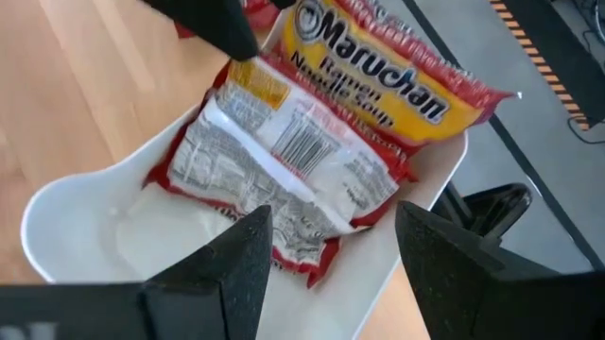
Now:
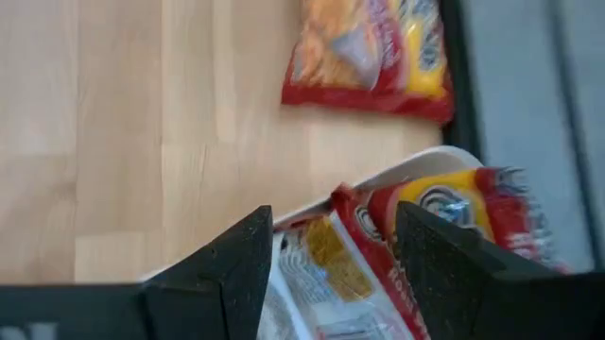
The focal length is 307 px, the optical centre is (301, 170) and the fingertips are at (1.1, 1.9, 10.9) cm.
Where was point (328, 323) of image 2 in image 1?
[277, 139]
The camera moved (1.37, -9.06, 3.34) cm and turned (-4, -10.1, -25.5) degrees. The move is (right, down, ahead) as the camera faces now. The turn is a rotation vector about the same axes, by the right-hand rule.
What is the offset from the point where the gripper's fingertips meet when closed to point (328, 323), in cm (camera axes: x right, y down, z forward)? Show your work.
Match in image 1: (277, 139)
Lens distortion: small
Corrected for the turn = (277, 139) rotated by (4, 10.1, 25.5) degrees = (350, 122)
Parallax in y = 122 - 323 = -201 px
Pixels from centre = 122 - 170 = -48 px
Depth = (focal length · move down - pixels from centre · move ahead) / parallax = (307 · (-9.06) - (-48) · 3.34) / (-201) = (-2781.42 - (-160.32)) / (-201) = -2621.1 / (-201) = 13.0 cm
Right of the camera = (x - centre x) · depth / focal length = (328 - 301) · 13.0 / 307 = 1.1 cm
Down from the camera = (y - centre y) · depth / focal length = (323 - 170) · 13.0 / 307 = 6.5 cm
From the fingertips = (right, down, depth) - fingertips = (1.1, 6.5, 13.0) - (1.1, 1.9, 10.9) = (0.0, 4.6, 2.1) cm
Between the fingers? no
